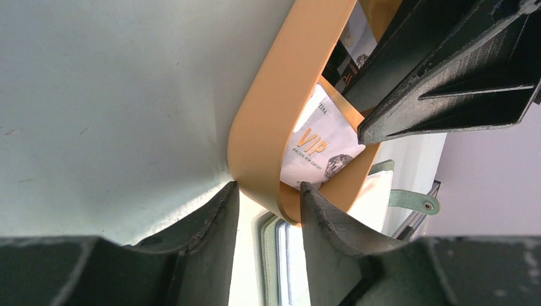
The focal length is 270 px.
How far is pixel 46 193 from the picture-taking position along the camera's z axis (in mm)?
96

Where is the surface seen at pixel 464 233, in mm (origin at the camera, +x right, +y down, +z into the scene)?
(497, 204, 699)

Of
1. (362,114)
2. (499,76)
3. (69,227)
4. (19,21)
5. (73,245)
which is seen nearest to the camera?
(73,245)

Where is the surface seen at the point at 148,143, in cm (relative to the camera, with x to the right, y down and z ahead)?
(-5.3, -0.5, 11.7)

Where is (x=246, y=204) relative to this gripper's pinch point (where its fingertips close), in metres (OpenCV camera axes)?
(-0.015, 0.015, 0.028)

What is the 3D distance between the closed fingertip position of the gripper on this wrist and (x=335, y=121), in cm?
5.6

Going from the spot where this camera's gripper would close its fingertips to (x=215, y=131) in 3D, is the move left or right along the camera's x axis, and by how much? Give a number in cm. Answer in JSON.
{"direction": "left", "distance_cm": 2.7}

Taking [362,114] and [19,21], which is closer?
[19,21]

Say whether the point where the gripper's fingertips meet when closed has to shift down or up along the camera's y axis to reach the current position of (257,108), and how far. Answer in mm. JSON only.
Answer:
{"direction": "up", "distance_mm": 40}

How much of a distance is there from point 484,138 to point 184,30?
71.7 cm

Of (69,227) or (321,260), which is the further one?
(69,227)

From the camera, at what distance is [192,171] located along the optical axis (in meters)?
0.139

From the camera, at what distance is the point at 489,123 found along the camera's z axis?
0.141m

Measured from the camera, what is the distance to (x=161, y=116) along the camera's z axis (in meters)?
0.118

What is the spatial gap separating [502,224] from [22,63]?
2.786ft

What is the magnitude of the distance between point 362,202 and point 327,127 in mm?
122

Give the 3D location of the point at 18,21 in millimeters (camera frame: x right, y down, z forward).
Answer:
(-73, -38, 79)

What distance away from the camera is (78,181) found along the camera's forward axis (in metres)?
0.102

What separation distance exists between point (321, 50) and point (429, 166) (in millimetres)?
541

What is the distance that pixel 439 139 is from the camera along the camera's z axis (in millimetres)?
563

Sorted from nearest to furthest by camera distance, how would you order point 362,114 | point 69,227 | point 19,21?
point 19,21 → point 69,227 → point 362,114

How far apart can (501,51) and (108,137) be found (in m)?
0.176

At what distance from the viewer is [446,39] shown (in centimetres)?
12.1

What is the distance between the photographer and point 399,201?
0.949 ft

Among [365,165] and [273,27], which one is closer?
[273,27]

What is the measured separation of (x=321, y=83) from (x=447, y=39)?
0.194ft

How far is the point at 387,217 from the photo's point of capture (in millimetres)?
438
